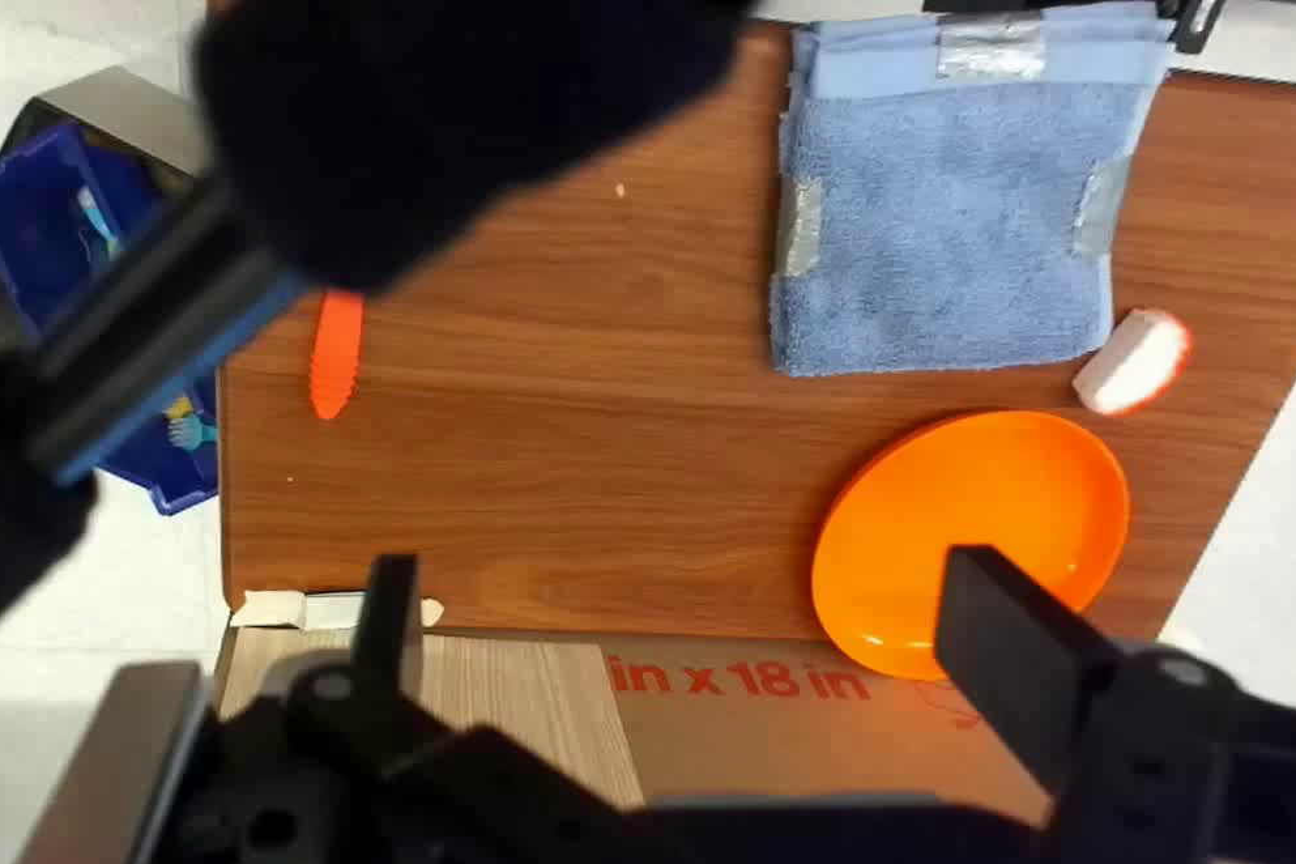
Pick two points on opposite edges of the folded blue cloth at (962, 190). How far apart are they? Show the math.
Actual span ≈ 17.4 cm
Edges: (780, 198), (1126, 183)
Apparent span = sqrt((1126 - 780)^2 + (198 - 183)^2) = 346 px
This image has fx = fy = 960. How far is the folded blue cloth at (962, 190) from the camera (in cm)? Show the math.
Distance from the camera = focal length * actual span / apparent span = 960 * 17.4 / 346 = 48.3 cm
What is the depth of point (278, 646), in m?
0.565
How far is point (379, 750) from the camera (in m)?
0.101
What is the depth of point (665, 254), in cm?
48.2
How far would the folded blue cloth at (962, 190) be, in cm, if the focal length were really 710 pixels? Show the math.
Distance from the camera = focal length * actual span / apparent span = 710 * 17.4 / 346 = 35.7 cm
